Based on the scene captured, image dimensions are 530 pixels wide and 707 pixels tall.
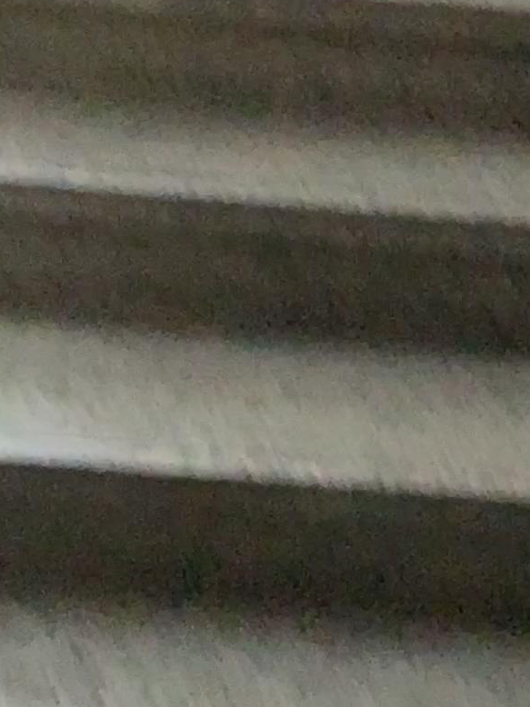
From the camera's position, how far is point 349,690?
4.17 feet

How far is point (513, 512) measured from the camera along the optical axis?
132cm

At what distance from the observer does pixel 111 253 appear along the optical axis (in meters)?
1.62

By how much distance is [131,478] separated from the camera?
1.36m

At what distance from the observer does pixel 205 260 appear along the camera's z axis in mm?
1601

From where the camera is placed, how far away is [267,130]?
5.66ft

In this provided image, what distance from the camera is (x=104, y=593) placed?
1.38m

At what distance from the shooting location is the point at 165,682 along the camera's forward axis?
127 centimetres

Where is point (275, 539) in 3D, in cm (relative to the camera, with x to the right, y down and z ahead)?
(1, 18, 138)

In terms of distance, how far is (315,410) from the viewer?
1417mm
